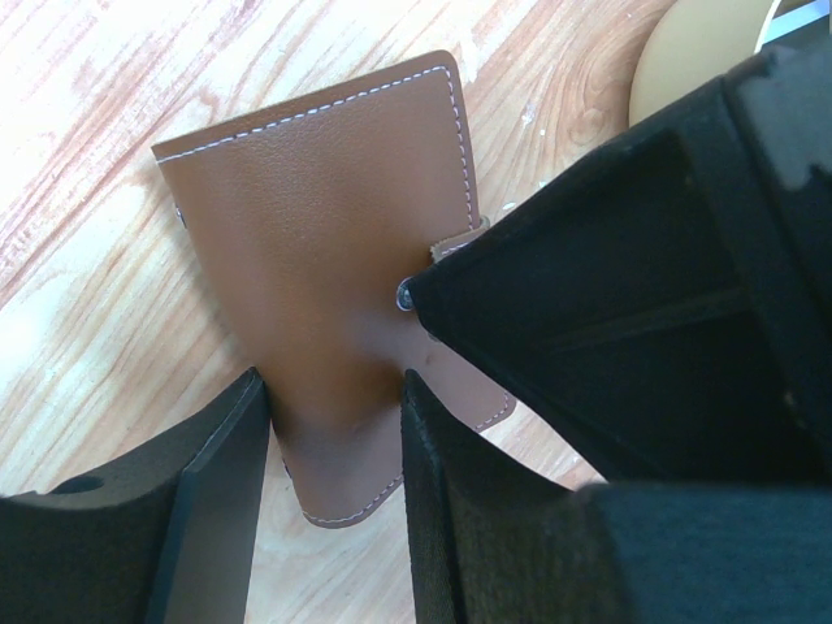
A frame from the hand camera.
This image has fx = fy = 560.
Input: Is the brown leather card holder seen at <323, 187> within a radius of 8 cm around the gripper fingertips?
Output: Yes
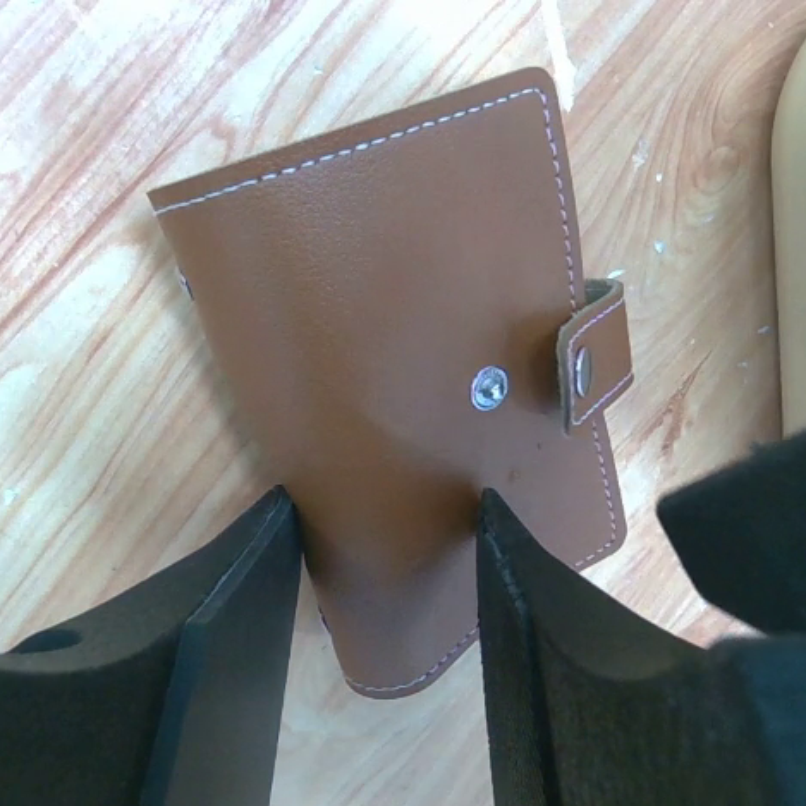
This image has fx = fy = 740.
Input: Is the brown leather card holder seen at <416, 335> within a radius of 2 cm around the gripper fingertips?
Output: No
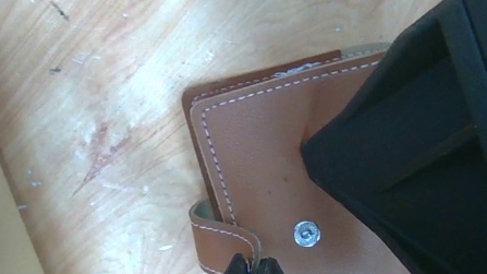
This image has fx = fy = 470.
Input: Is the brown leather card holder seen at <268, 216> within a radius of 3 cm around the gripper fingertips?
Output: Yes
